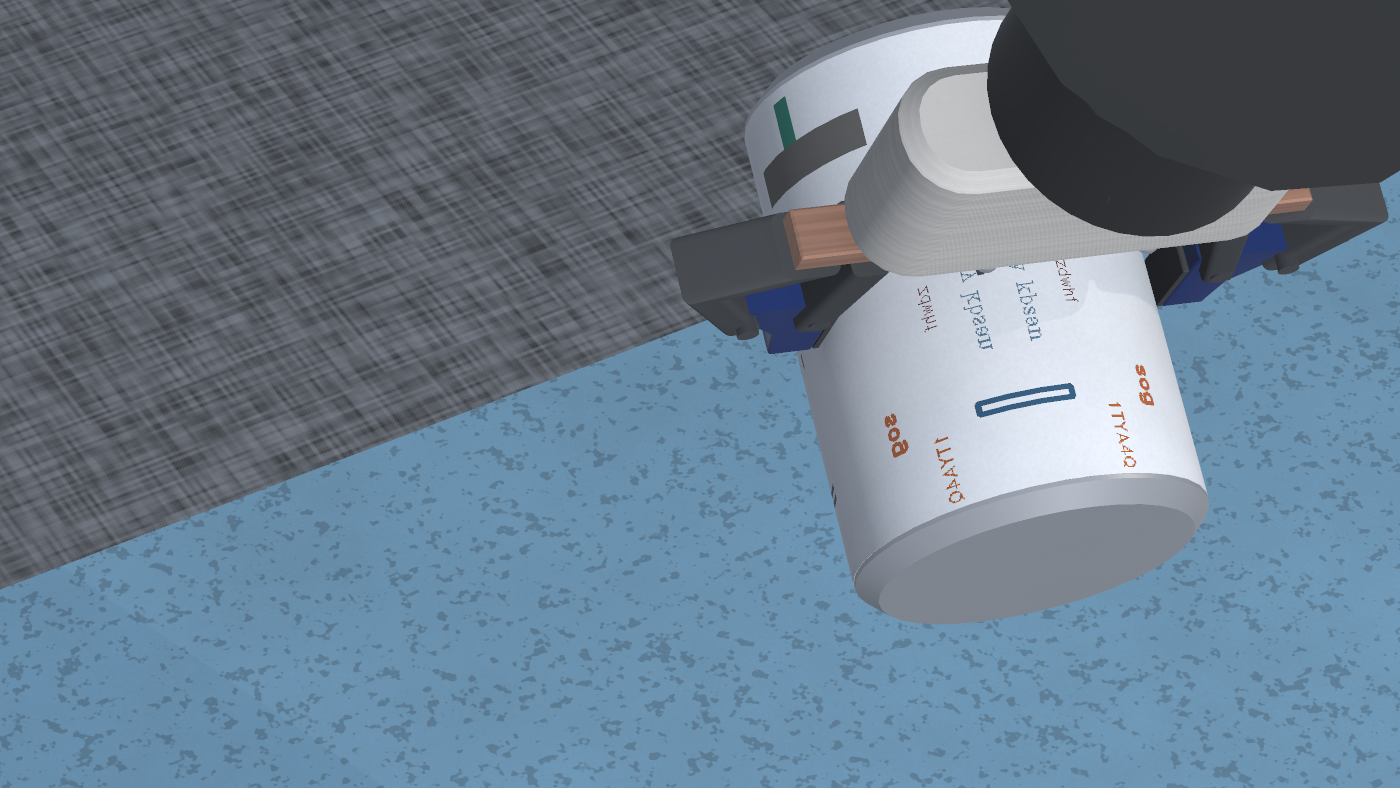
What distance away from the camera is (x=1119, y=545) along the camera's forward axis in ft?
3.365

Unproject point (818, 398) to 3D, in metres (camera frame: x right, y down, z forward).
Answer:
(0.024, 0.001, 1.029)

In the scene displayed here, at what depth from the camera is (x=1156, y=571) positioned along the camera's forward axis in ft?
3.877

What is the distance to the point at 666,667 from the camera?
1.155 meters

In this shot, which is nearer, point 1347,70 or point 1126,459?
point 1347,70

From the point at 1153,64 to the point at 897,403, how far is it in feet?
0.606

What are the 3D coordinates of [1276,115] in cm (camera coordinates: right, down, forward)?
(9.5, -4.6, 83.0)

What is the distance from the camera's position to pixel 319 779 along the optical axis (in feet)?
3.696

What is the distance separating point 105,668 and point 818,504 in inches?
6.83

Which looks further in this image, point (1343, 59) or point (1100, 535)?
point (1100, 535)

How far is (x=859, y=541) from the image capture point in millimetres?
1015

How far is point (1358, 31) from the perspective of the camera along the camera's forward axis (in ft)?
2.664

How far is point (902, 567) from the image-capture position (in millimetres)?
1008

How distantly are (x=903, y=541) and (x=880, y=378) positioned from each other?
33 millimetres

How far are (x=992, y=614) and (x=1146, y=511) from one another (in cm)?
5.7

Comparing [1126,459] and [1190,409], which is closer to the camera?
[1126,459]

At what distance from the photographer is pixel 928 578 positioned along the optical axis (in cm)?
101.8
